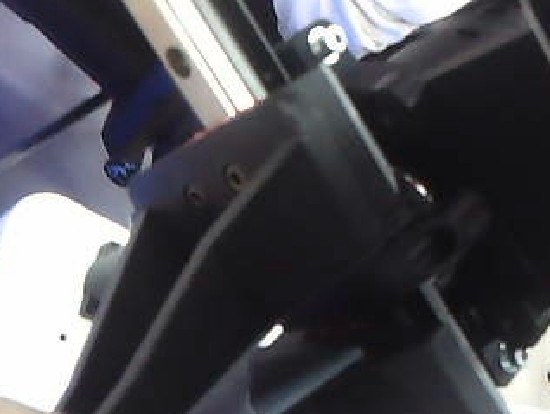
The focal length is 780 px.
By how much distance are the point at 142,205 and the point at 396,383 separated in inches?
2.68

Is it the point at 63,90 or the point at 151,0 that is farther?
the point at 63,90

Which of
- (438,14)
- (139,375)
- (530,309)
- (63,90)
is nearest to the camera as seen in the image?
(139,375)

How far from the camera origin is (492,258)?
0.145m

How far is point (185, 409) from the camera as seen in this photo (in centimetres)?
12.2

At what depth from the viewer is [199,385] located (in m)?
0.122

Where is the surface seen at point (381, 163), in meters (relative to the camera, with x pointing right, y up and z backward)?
(0.017, 0.007, -0.127)

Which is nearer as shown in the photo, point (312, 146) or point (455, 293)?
point (312, 146)

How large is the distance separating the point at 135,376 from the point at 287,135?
44 mm

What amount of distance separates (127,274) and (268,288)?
0.038 meters

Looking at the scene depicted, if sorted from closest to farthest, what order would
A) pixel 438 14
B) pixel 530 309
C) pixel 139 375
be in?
pixel 139 375, pixel 530 309, pixel 438 14

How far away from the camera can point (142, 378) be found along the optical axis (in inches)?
4.63

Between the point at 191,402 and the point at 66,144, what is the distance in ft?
4.664

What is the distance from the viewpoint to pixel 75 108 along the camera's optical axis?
1.378 meters

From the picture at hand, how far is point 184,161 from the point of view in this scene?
15.0cm

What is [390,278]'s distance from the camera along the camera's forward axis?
132mm

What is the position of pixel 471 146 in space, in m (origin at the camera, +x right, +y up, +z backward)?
(0.034, 0.011, -0.135)

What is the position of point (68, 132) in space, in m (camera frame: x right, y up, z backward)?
(-0.380, 0.137, -1.493)

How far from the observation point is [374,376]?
12.9 centimetres

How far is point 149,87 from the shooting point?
40.13 inches

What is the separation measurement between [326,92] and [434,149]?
0.026 meters

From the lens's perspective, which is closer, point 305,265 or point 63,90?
point 305,265
